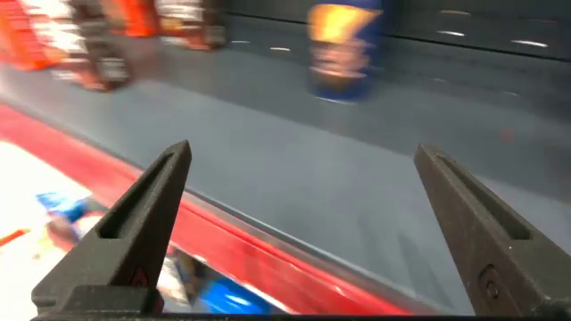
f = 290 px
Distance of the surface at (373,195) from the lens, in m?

Approx. 0.237 metres

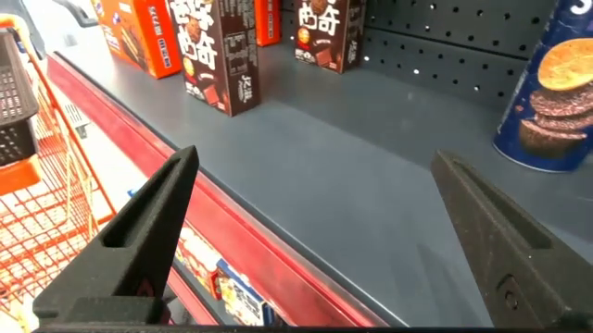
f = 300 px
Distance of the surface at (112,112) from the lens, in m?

Approx. 0.365 metres

